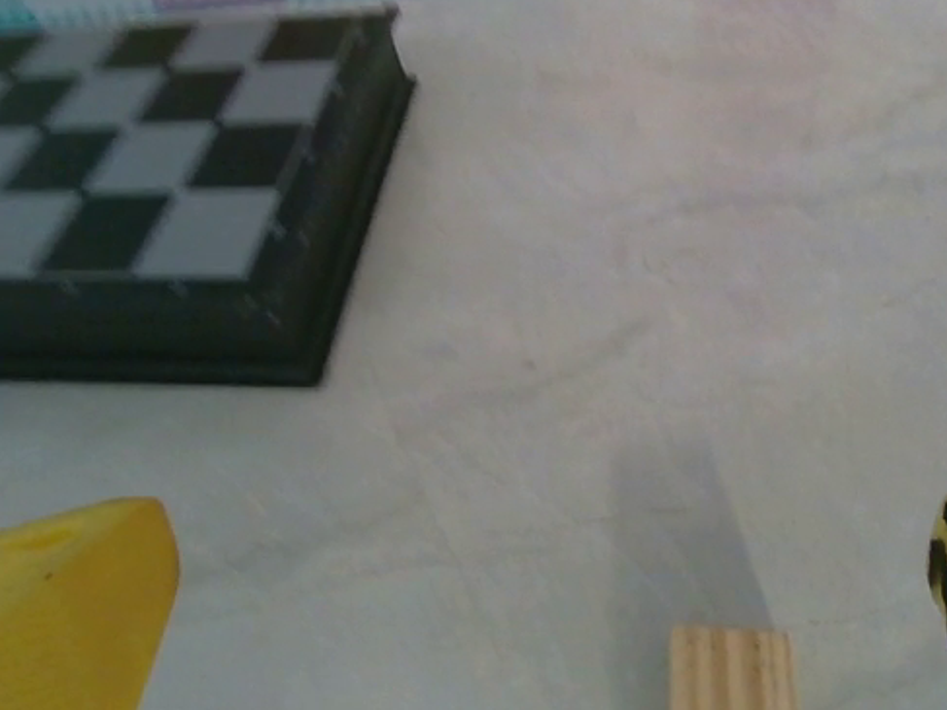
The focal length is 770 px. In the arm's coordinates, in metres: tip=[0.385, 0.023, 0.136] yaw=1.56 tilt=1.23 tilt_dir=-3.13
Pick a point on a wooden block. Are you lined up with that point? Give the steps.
Wooden block: pixel (724, 670)
Where the gripper would land, going straight down: below the picture
Gap right in the picture ≈ 0.032 m
Gap up in the picture ≈ 0.014 m
Picture right, in the arm's axes = (cos(yaw), sin(yaw)) = (cos(1.56), sin(1.56)) = (0.011, 1.000)
Picture up, in the arm's axes = (-sin(yaw), cos(yaw)) = (-1.000, 0.011)
Move = gap right × picture right + gap up × picture up = 0.032 × (0.011, 1.000) + 0.014 × (-1.000, 0.011) = (-0.014, 0.032) m
Goal = tip + move = (0.385, 0.023) + (-0.014, 0.032) = (0.371, 0.055) m
Distance to move = √((-0.014)² + 0.032²) = 0.035 m
Lined up (within 0.02 m)? 0.035 ≥ 0.02, so no
